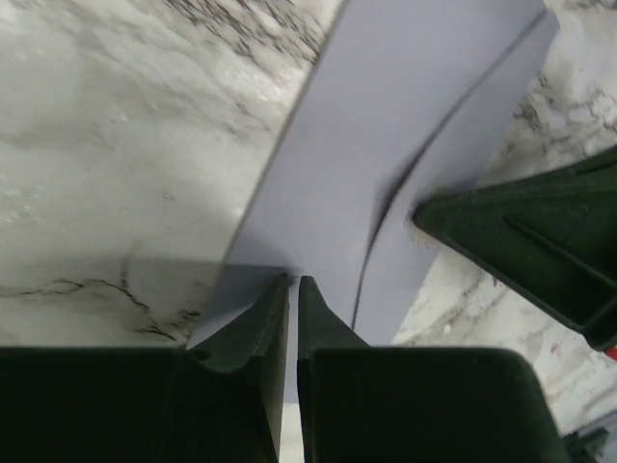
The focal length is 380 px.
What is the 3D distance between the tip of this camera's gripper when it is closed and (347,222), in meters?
0.035

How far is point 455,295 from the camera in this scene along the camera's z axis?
0.733 feet

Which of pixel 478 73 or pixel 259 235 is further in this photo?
pixel 478 73

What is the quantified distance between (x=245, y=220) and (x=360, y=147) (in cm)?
5.4

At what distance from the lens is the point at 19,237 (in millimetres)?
104

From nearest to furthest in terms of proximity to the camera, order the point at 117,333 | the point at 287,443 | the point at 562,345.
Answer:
the point at 287,443 < the point at 117,333 < the point at 562,345

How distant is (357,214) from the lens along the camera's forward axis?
161 mm

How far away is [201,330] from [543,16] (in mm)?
209

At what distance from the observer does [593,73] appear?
0.707 feet

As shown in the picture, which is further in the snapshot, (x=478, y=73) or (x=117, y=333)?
(x=478, y=73)

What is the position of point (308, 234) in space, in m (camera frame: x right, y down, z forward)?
(-0.002, -0.001, 0.152)

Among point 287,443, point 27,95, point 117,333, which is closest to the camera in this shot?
point 287,443

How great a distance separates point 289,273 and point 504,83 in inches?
5.42

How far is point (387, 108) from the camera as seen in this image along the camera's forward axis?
0.494 ft

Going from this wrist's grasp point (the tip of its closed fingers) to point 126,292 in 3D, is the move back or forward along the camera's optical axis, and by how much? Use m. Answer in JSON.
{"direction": "back", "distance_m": 0.025}

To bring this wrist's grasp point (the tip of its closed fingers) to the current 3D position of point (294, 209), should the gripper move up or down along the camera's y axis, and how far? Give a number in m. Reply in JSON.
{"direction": "up", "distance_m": 0.029}

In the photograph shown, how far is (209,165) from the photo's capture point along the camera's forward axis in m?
0.123

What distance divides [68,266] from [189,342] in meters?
0.049

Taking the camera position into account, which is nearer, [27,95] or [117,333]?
[27,95]

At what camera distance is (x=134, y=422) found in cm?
2.9

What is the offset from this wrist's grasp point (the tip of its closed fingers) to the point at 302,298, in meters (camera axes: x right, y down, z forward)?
(0.004, 0.001, -0.031)

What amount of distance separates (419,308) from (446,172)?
3.01 inches

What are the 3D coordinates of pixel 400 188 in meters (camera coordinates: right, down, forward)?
(0.040, -0.021, 0.169)

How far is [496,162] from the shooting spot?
0.198m

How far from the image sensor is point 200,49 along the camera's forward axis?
0.110m

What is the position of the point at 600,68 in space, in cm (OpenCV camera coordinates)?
(16.7, -9.7, 21.6)

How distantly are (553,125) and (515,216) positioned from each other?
9.4cm
